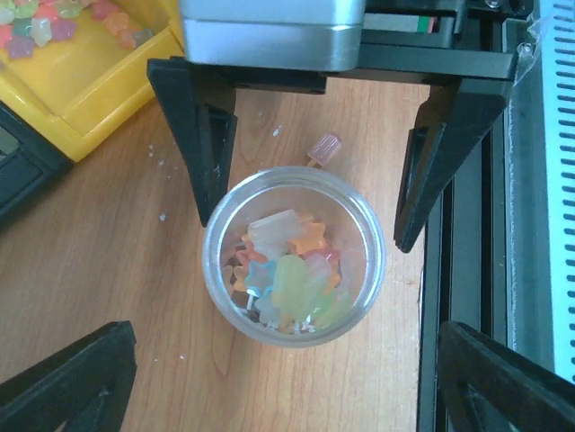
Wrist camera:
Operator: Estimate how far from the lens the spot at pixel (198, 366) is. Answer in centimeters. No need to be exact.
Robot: 23 cm
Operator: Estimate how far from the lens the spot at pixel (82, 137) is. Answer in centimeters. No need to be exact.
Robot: 22 cm
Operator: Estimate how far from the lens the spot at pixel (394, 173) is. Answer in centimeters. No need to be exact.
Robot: 26 cm
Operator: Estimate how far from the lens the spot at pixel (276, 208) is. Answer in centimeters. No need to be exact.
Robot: 16 cm
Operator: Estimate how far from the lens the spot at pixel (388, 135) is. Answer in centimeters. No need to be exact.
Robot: 27 cm
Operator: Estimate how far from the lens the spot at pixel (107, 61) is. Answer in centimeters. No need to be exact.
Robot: 28 cm
